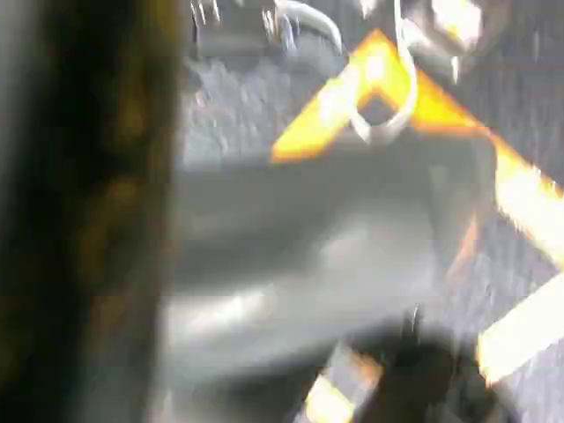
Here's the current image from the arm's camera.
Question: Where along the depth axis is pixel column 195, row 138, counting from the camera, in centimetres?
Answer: roughly 52.7 cm

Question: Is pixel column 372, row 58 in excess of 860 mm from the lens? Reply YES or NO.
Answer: NO

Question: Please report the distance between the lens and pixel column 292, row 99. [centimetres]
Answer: roughly 49.5 cm

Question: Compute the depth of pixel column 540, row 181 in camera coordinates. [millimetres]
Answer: roughly 450 mm

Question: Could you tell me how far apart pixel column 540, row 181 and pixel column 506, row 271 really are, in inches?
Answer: roughly 4.4 in

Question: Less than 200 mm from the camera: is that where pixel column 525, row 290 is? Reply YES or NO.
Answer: NO

